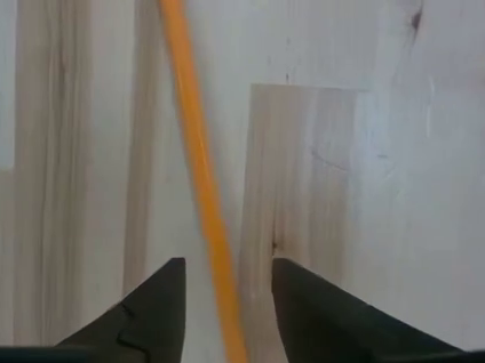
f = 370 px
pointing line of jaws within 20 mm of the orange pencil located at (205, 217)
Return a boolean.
True
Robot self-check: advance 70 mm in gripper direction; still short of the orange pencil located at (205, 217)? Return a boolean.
False
